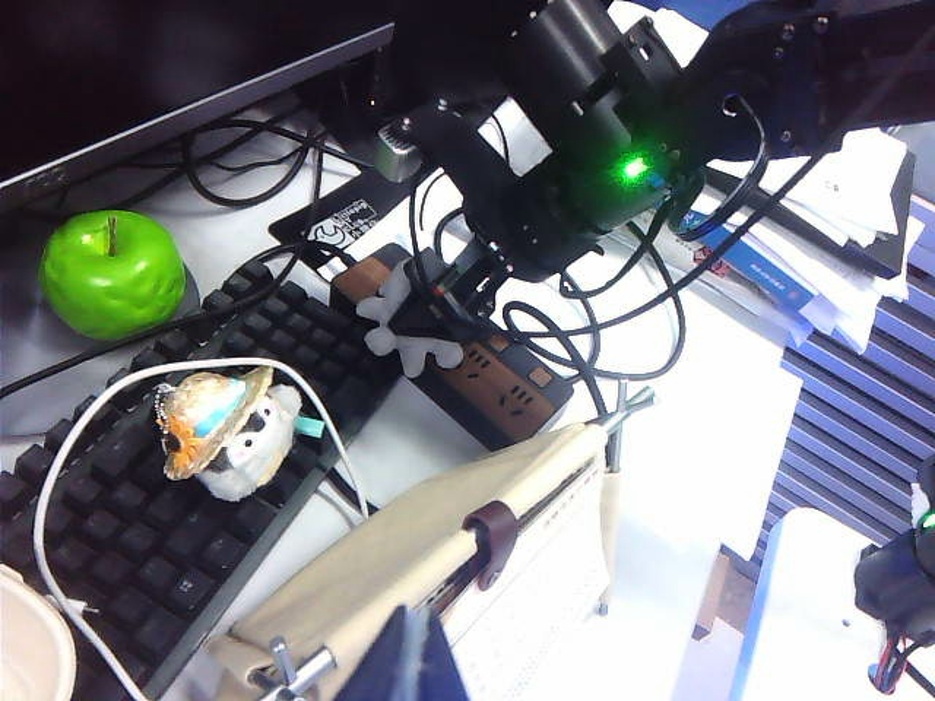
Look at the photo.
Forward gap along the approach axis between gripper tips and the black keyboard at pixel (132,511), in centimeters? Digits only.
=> 20.0
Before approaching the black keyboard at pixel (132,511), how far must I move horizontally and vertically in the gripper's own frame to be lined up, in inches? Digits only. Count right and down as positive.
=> -6.9, 6.5
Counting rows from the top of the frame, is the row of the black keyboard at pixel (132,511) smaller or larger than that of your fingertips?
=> smaller
